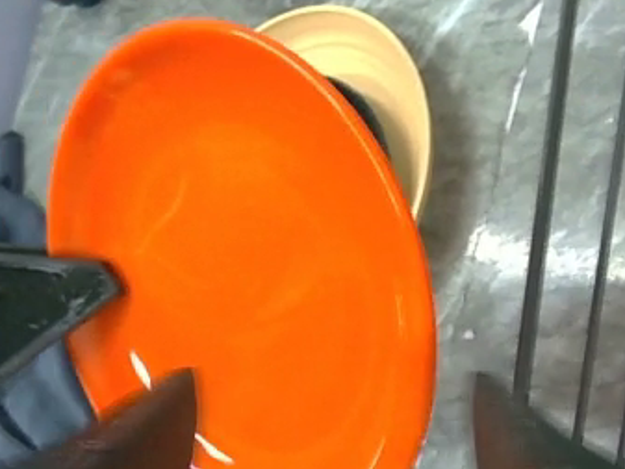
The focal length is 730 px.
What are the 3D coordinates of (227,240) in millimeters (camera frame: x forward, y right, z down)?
(228, -26, 2)

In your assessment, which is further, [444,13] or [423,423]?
[444,13]

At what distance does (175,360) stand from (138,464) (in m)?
0.141

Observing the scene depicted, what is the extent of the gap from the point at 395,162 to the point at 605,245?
11.8cm

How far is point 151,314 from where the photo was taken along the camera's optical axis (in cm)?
24.8

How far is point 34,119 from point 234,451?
0.529 metres

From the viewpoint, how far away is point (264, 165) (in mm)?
211

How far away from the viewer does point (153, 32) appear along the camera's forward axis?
0.202 metres

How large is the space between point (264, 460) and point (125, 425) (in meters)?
0.118

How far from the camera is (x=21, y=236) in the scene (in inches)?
24.49

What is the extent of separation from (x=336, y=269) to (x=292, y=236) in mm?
19

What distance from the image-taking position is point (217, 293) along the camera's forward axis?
0.766ft

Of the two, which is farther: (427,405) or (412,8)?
(412,8)

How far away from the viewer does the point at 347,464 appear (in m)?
0.195

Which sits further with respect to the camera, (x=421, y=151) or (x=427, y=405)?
(x=421, y=151)

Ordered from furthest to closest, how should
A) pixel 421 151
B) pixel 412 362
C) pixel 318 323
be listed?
pixel 421 151 > pixel 318 323 > pixel 412 362

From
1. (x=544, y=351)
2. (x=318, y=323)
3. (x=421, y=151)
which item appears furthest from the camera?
(x=421, y=151)

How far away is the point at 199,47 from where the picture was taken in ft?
0.647

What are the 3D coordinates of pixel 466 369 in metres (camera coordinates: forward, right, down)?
(0.354, 0.076, 0.067)

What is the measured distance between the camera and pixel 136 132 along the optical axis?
23.0 centimetres

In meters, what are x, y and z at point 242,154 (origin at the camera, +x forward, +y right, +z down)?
(0.215, -0.020, -0.023)

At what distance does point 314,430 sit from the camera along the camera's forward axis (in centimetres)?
20.8

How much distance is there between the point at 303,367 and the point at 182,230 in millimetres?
61
